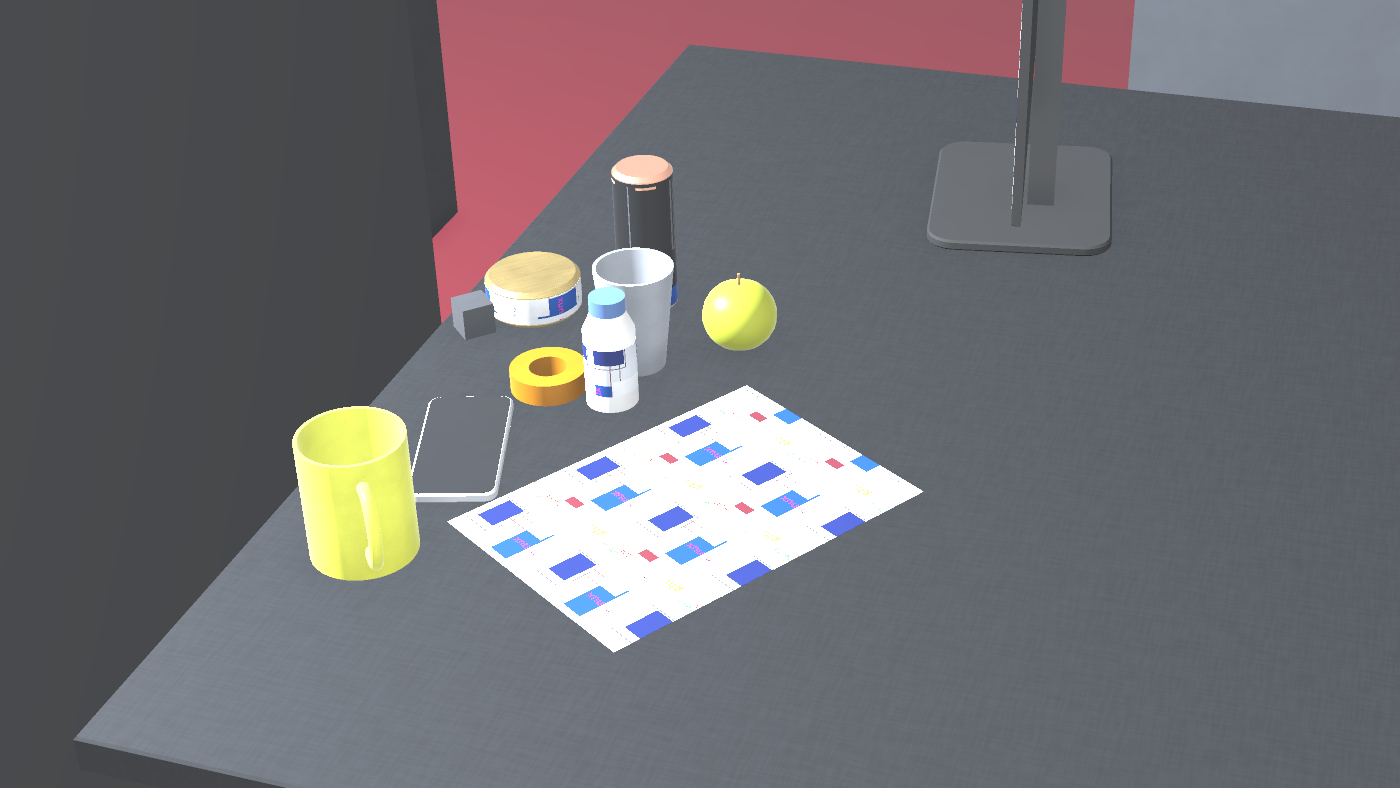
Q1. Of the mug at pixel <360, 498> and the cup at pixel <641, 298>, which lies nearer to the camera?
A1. mug

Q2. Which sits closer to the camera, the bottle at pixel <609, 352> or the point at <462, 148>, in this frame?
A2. bottle at pixel <609, 352>

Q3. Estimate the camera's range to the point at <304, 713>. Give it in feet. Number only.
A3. 4.6

